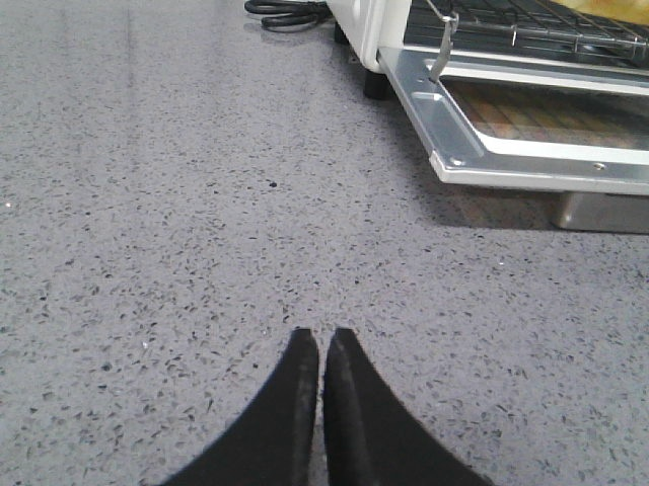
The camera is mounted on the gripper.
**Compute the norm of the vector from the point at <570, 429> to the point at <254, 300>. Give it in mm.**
About 114 millimeters, straight-line.

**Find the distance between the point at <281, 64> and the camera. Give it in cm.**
41 centimeters, roughly.

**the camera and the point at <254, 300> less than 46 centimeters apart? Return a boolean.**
true

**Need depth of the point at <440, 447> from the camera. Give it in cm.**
7 centimeters, roughly.

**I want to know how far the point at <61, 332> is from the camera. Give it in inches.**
That's 6 inches.

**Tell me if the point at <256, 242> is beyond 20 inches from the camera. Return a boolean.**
false

